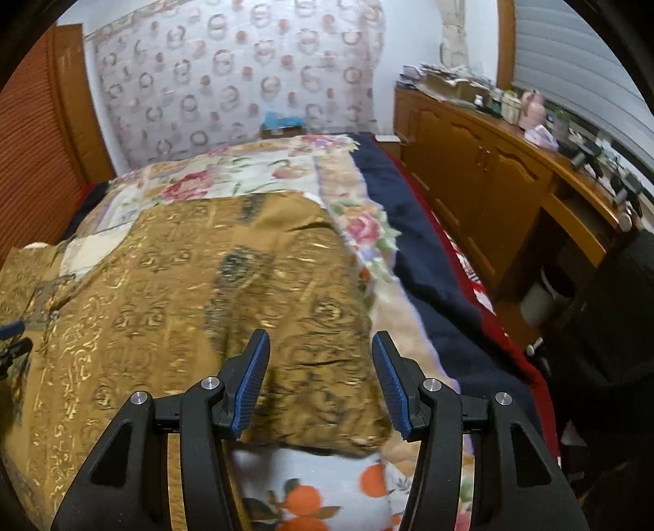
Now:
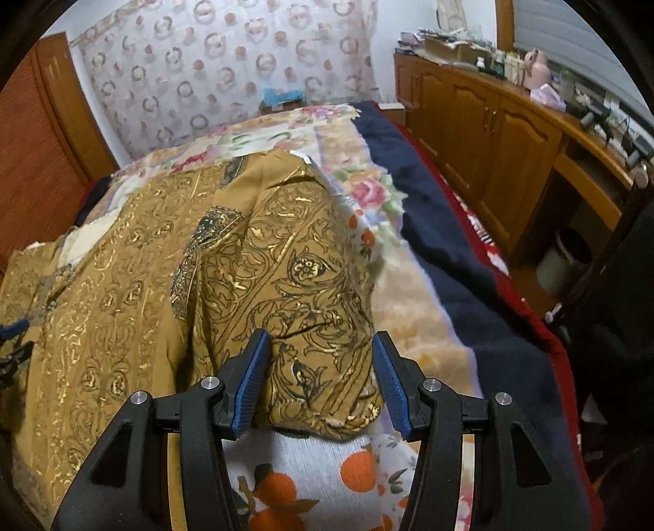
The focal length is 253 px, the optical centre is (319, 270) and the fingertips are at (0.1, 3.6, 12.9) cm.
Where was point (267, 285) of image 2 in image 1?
[292, 323]
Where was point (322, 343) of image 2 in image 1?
[345, 376]
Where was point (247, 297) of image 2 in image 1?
[276, 334]
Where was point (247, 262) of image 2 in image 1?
[274, 301]
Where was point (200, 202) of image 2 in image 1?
[219, 234]
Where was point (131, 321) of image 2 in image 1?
[152, 346]
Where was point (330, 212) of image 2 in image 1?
[344, 259]
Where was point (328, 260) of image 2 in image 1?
[347, 306]
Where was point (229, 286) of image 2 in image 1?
[259, 324]
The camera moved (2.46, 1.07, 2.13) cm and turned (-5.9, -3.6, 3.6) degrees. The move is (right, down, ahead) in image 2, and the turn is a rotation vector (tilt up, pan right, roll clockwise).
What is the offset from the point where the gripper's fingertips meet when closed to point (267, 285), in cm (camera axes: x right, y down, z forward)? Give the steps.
Match in image 1: (292, 323)
Lens distortion: small
Without the rotation = (292, 323) rotated by (5.9, 3.6, -3.6) degrees = (311, 297)
Disparity in x = 311 - 267 = 44 px
Pixels from centre = 311 - 319 = -8 px
Depth = (focal length · move right - pixels from centre · move ahead) / disparity = (253 · 2.46 - (-8) · 2.13) / 44 = (622.38 - (-17.04)) / 44 = 639.42 / 44 = 14.5 cm
Right of the camera = (x - centre x) · depth / focal length = (267 - 319) · 14.5 / 253 = -3.0 cm
Down from the camera = (y - centre y) · depth / focal length = (285 - 270) · 14.5 / 253 = 0.9 cm
Offset = (right, down, depth) - fingertips = (-3.0, 0.9, 14.5) - (0.1, 3.6, 12.9) = (-3.1, -2.7, 1.6) cm
Is that point where the fingertips would close? no
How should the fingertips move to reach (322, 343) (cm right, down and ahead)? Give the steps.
Match in image 1: (345, 376)
Lens distortion: small
Without the rotation = (345, 376) rotated by (5.9, 3.6, -3.6) degrees = (366, 345)
Disparity in x = 366 - 322 = 44 px
Pixels from centre = 366 - 319 = 47 px
Depth = (focal length · move right - pixels from centre · move ahead) / disparity = (253 · 2.46 - 47 · 2.13) / 44 = (622.38 - 100.11) / 44 = 522.27 / 44 = 11.9 cm
Right of the camera = (x - centre x) · depth / focal length = (322 - 319) · 11.9 / 253 = 0.1 cm
Down from the camera = (y - centre y) · depth / focal length = (343 - 270) · 11.9 / 253 = 3.4 cm
Offset = (right, down, depth) - fingertips = (0.1, 3.4, 11.9) - (0.1, 3.6, 12.9) = (0.0, -0.2, -1.0) cm
Is that point where the fingertips would close? yes
